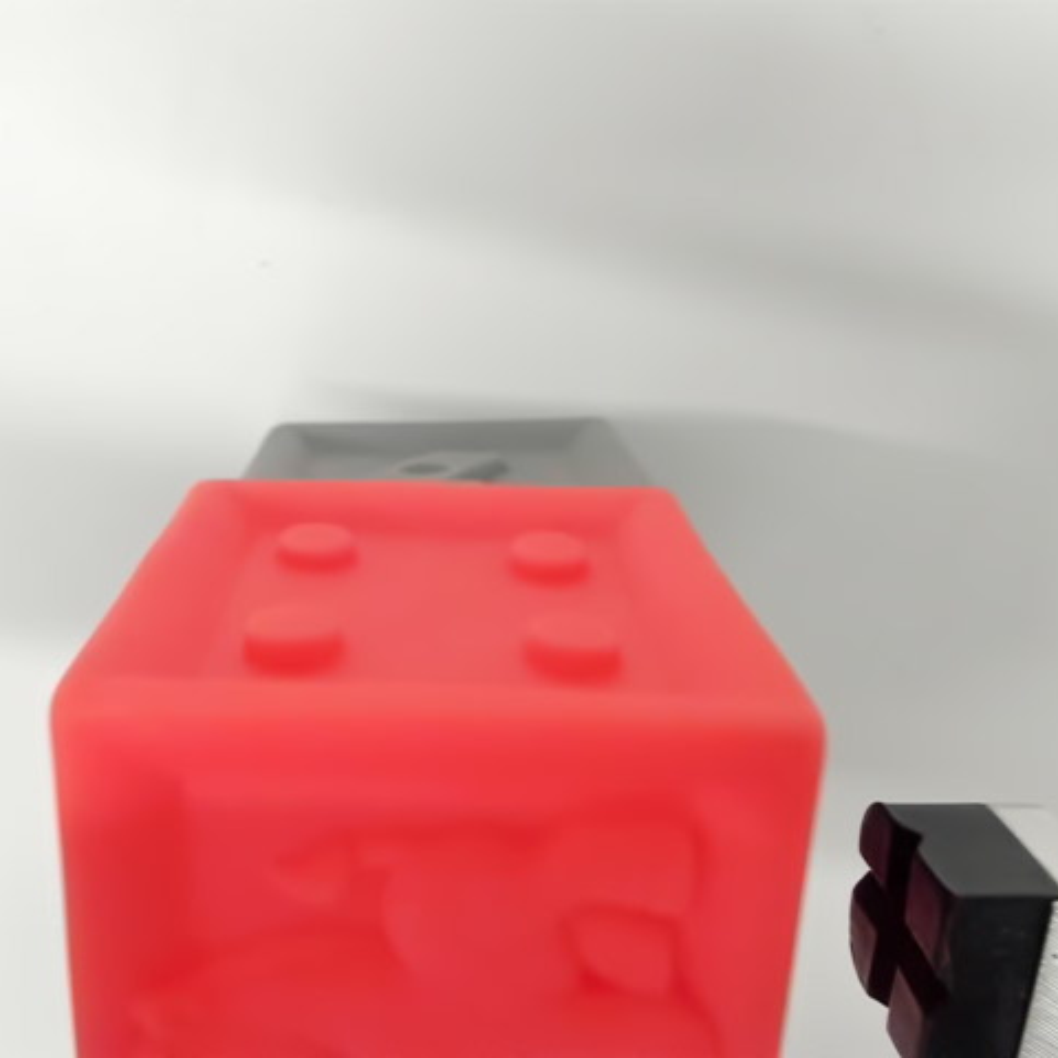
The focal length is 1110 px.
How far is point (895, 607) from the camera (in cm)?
18.7
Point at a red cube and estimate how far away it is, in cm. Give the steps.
Pixel: (437, 770)
Opposite edges: (58, 769), (818, 769)
Size in pixels = 818 − 58 = 760 px
Real size ≈ 5.4 cm
Distance = focal length × real size ÷ size in pixels = 1110 × 5.4 ÷ 760 = 7.9 cm
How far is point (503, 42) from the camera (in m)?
0.16
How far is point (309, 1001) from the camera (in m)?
0.09
